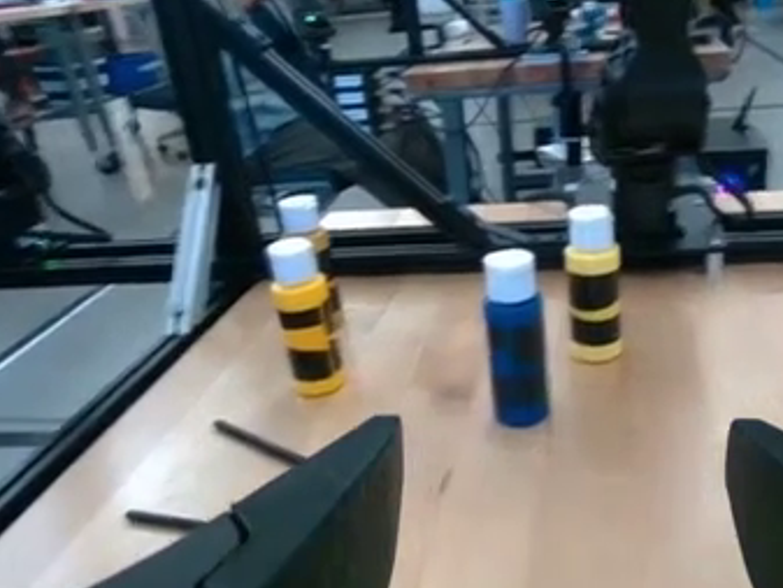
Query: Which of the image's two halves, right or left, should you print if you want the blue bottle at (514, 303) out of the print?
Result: Left
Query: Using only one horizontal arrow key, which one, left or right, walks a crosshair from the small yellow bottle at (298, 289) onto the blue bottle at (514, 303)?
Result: Right
